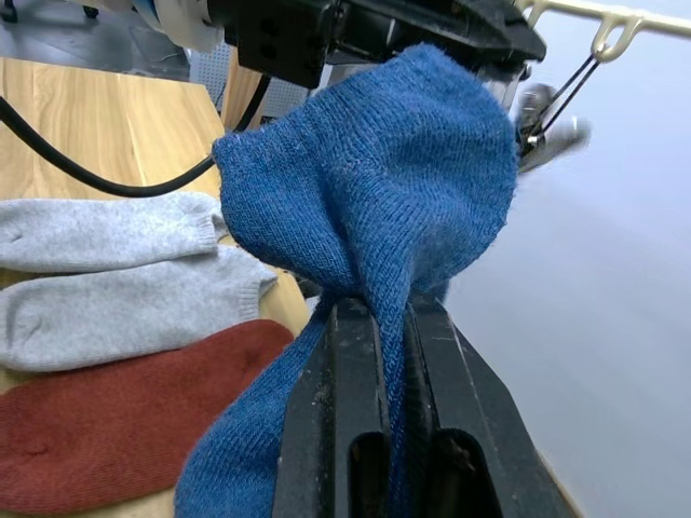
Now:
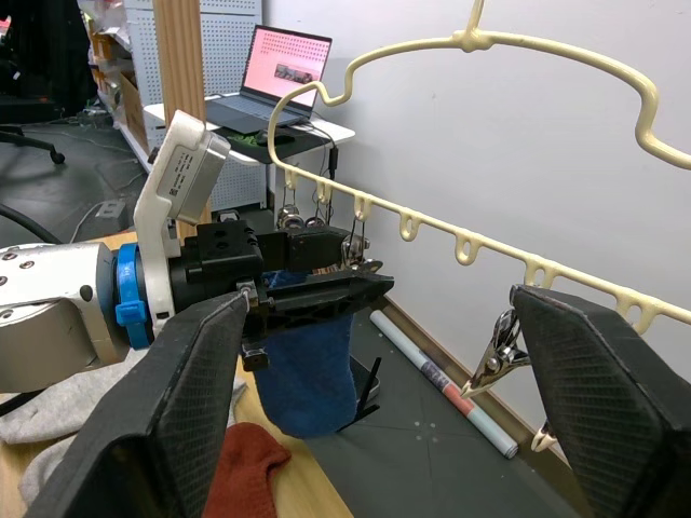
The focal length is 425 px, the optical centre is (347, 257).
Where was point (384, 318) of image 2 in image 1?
hidden
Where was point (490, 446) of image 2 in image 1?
hidden
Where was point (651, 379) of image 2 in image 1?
on the gripper
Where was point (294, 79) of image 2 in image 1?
out of view
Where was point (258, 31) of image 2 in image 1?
out of view
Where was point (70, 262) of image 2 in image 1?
out of view
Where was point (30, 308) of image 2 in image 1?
out of view
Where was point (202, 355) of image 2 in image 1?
on the gripper
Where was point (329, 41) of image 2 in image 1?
out of view
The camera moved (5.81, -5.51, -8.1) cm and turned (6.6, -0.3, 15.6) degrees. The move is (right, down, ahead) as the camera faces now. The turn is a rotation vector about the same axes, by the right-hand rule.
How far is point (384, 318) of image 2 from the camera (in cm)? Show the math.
Match in image 1: hidden, so can't triangulate
Estimated depth ≈ 141.9 cm
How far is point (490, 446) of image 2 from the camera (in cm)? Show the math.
Match in image 1: hidden, so can't triangulate
Estimated depth ≈ 111.8 cm
